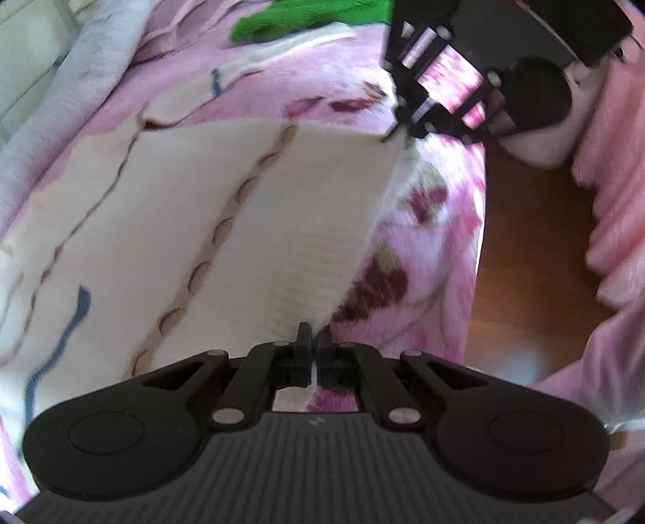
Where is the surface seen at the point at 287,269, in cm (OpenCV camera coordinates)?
(-1.8, 0.4, 18.4)

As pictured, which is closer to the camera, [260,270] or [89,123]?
[260,270]

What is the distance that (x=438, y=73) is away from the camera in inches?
11.40

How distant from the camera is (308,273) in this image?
178 mm

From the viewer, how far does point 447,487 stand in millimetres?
39

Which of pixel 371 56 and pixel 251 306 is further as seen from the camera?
pixel 371 56

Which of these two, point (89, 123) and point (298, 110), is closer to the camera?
point (298, 110)

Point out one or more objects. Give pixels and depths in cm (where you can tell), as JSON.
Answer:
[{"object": "brown wooden plank floor", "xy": [524, 241]}, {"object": "cream garment", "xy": [226, 225], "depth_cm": 21.7}]

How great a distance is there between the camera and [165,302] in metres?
0.189

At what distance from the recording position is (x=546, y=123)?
0.150m

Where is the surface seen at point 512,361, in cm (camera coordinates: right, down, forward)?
(52.9, 26.8, 66.7)

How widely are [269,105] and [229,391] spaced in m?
0.317

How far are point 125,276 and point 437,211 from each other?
238 mm

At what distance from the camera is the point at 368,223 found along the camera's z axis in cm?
18.7

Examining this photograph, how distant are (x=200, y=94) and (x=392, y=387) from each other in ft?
1.537

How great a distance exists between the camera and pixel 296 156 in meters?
0.240

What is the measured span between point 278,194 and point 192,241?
0.074 meters

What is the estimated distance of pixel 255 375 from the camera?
0.270 feet
